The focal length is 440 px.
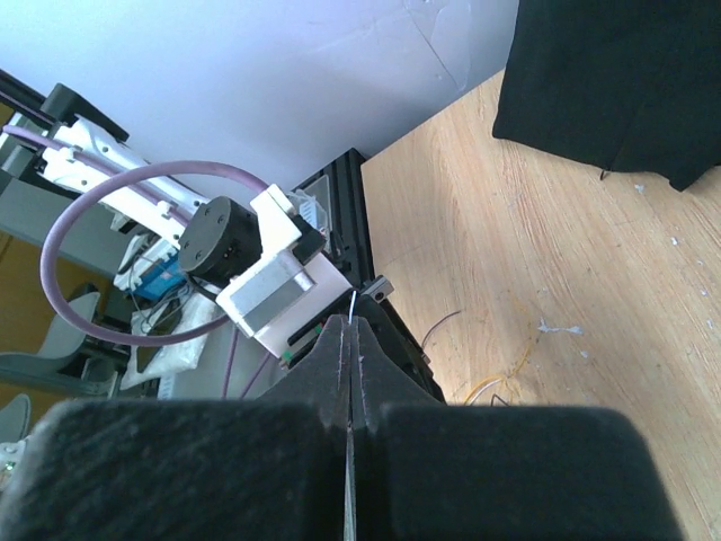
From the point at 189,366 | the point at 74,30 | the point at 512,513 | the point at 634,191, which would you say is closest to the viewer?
the point at 512,513

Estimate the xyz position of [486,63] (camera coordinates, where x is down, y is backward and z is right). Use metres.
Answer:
(-0.325, -0.682, 0.191)

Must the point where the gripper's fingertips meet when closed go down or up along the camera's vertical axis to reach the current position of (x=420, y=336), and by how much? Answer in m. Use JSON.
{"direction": "down", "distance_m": 0.056}

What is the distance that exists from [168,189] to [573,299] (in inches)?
15.07

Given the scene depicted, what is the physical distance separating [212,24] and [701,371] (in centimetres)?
68.0

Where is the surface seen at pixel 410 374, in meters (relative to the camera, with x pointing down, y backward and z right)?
(0.060, -0.262, 0.028)

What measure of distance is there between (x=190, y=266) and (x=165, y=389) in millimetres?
676

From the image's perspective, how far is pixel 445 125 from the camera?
2.150 ft

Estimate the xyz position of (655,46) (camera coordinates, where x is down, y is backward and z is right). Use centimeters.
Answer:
(-20.6, -39.8, 26.6)

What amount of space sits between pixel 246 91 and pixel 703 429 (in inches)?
27.42

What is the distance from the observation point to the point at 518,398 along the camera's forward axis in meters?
0.41

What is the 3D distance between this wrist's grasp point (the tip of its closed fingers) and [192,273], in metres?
0.17

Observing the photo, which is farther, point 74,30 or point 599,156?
point 74,30

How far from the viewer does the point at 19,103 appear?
0.39m

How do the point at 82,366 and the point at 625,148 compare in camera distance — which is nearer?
the point at 625,148

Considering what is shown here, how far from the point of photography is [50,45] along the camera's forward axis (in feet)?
1.99

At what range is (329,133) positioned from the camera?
2.533 ft

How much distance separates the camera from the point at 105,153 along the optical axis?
372 mm

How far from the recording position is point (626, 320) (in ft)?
1.25

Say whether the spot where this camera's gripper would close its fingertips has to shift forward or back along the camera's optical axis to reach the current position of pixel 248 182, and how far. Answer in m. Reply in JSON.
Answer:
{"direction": "forward", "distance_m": 0.076}

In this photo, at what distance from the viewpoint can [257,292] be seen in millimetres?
206

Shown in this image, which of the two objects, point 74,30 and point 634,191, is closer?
point 634,191

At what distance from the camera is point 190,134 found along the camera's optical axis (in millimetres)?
744

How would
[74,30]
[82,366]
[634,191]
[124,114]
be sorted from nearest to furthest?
[634,191] < [74,30] < [124,114] < [82,366]

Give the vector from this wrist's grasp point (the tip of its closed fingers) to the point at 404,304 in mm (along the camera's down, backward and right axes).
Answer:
(21, -405, 58)

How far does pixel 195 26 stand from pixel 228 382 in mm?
529

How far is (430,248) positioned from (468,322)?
0.402ft
